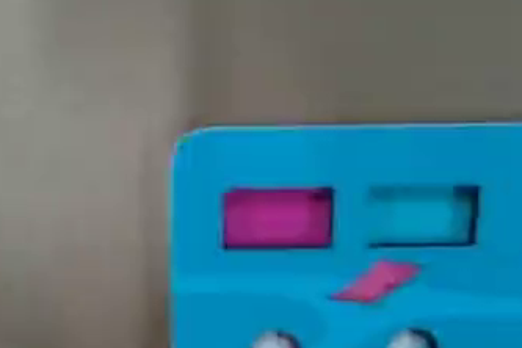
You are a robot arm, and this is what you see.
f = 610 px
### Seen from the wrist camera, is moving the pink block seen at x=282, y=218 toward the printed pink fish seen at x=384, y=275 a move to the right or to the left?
right

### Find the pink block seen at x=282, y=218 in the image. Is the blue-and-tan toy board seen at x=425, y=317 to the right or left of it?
right

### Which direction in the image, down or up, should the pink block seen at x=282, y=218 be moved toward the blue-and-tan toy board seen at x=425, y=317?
down

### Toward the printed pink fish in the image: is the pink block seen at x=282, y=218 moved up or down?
down

